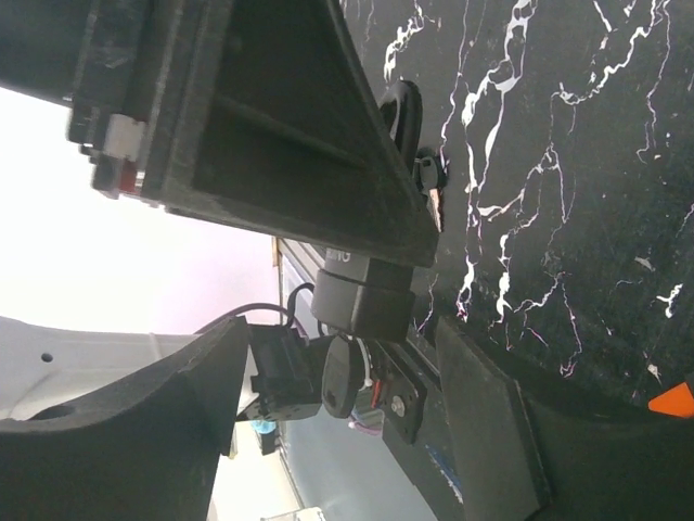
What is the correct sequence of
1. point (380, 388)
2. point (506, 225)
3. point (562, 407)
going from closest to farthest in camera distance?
point (562, 407) < point (506, 225) < point (380, 388)

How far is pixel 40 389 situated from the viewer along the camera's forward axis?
0.928 feet

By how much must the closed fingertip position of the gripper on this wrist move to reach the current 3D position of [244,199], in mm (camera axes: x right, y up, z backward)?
(-16, 33, 41)

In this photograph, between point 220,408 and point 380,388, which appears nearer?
point 220,408

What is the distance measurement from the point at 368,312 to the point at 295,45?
75 millimetres

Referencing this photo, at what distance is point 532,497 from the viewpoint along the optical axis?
0.243 feet

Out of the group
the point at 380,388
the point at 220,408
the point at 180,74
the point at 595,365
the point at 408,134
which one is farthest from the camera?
the point at 380,388

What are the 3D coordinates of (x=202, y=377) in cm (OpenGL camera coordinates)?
(-3.2, -2.6, -10.3)

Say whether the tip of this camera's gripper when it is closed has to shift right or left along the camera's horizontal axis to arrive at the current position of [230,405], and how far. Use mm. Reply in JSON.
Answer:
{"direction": "left", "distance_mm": 24}

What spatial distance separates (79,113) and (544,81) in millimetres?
219

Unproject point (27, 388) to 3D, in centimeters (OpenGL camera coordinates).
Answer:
(-19.0, -7.6, -27.7)

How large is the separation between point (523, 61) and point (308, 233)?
194mm

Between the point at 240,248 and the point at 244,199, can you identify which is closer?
the point at 244,199

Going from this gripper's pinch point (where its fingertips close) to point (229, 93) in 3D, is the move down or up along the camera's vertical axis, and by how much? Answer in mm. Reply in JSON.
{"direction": "up", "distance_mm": 56}

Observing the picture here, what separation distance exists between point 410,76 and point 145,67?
0.278 metres

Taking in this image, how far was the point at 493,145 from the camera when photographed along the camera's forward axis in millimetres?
280

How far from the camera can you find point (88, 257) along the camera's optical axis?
63.6cm

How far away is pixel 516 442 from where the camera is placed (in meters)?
0.081

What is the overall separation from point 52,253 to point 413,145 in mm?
616

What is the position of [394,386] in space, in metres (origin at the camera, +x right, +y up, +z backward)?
(0.045, -0.120, -0.446)

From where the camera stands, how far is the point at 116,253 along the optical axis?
25.55 inches

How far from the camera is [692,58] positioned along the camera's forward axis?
0.577 feet

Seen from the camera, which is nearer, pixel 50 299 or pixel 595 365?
pixel 595 365

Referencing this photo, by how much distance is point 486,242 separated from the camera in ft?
0.984

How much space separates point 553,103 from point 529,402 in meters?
0.204

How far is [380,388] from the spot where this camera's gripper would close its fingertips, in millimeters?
336

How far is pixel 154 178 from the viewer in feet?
0.309
